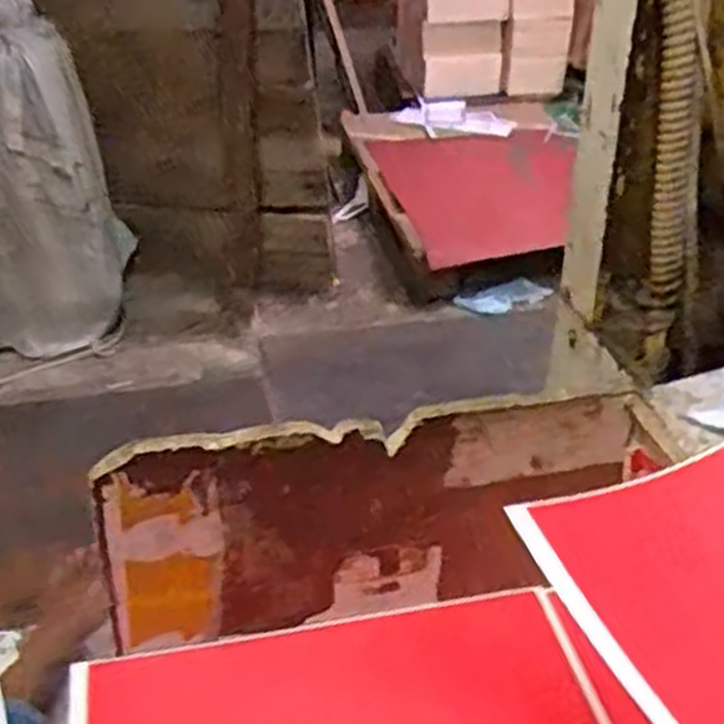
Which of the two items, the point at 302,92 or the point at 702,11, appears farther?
the point at 302,92

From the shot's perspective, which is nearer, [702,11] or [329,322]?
[702,11]

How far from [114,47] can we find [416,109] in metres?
1.06

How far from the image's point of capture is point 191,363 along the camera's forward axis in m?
1.68

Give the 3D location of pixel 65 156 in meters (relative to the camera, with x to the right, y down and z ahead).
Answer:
(-0.505, -0.350, 1.574)

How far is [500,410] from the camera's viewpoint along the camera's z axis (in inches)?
33.89

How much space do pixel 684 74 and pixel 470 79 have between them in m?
1.70

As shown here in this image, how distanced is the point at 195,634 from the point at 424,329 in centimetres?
108.2

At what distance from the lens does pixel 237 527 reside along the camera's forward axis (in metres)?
0.85

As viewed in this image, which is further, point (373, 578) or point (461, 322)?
point (461, 322)

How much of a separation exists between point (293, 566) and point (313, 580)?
3.0 cm

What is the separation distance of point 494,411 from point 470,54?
1.85 metres

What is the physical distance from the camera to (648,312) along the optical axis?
977 mm

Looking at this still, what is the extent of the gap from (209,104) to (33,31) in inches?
14.13

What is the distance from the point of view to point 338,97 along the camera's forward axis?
8.830 ft

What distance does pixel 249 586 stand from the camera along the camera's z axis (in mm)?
898

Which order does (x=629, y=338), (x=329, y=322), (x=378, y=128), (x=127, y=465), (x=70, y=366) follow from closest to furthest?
(x=127, y=465), (x=629, y=338), (x=70, y=366), (x=329, y=322), (x=378, y=128)

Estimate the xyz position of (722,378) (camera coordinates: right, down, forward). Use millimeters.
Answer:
(328, 15, 865)

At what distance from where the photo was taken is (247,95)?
1750 millimetres

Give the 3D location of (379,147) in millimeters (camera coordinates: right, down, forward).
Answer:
(45, -552, 2404)

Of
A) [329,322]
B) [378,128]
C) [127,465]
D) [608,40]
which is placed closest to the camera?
[127,465]

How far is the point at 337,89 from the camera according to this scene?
105.37 inches

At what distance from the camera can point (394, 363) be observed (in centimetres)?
182.5
